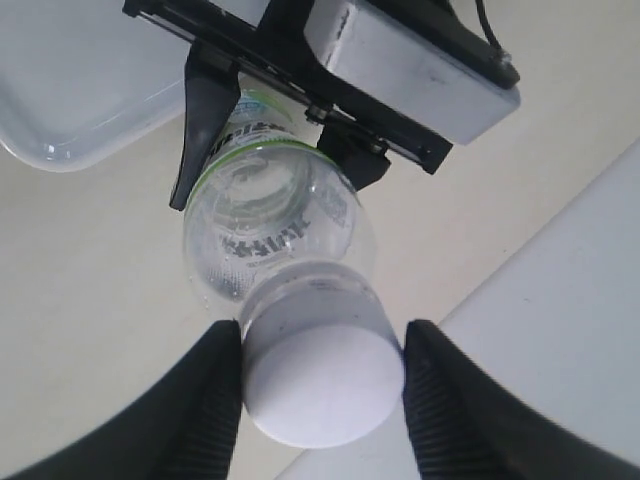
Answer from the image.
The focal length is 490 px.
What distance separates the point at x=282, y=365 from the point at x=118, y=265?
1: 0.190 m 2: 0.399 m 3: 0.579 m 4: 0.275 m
4: 0.275 m

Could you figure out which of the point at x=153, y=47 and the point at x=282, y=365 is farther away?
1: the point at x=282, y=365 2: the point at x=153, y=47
2: the point at x=153, y=47

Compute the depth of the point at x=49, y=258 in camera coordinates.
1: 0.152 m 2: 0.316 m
2: 0.316 m

